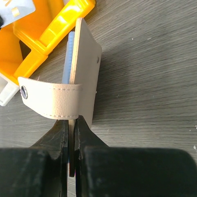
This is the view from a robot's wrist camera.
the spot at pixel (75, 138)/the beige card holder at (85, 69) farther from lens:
the beige card holder at (85, 69)
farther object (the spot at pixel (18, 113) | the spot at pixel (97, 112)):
the spot at pixel (18, 113)
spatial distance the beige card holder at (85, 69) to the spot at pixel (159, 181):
11 cm
